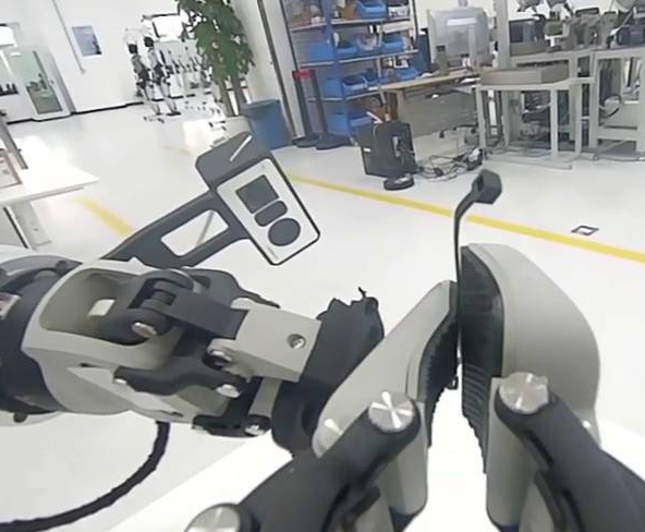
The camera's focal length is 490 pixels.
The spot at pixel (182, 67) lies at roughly 7.43 m from the camera.
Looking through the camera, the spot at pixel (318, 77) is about 5.58 m away.
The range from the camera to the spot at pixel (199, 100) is 7.57 m.
